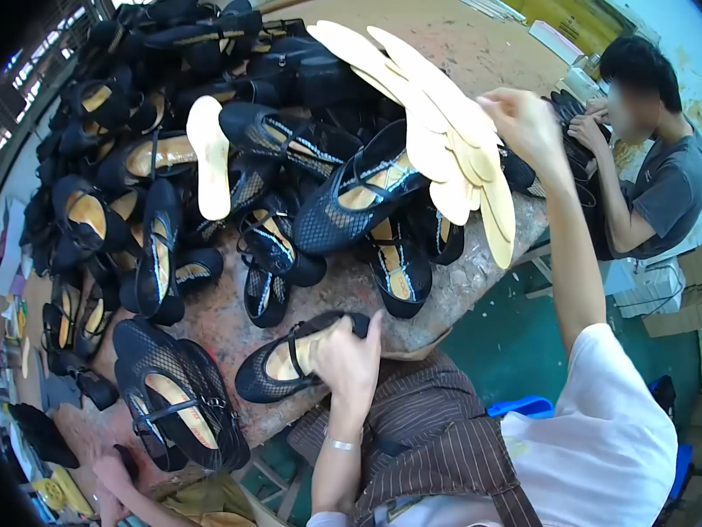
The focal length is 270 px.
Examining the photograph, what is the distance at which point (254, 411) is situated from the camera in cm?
39.4

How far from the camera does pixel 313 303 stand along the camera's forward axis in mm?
440

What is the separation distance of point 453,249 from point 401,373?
0.243m

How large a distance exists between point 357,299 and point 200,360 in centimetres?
29.0

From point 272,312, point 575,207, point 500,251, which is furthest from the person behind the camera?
point 272,312

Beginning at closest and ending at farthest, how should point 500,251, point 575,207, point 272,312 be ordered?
point 575,207 < point 500,251 < point 272,312

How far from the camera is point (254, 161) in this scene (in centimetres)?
40.2

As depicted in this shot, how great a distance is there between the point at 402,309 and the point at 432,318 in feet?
0.216

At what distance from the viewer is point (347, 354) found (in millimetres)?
306

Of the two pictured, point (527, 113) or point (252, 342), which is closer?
point (527, 113)

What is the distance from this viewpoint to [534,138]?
19.3cm

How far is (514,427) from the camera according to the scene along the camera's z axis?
0.226 meters

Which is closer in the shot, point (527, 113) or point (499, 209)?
point (527, 113)

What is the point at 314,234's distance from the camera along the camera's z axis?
0.336 meters

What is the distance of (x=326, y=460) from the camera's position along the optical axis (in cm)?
29.2

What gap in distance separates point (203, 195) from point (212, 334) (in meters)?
0.237

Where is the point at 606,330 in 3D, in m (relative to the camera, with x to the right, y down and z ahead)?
(0.281, 0.075, 0.192)

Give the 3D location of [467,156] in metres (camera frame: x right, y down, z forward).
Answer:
(0.142, -0.135, 0.295)

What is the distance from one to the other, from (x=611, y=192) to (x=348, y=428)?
0.757 meters

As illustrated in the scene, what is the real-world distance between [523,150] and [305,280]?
30.5cm

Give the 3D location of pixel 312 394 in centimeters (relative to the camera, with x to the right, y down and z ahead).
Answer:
(-6.5, 21.2, 40.3)

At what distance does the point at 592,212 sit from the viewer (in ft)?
1.804
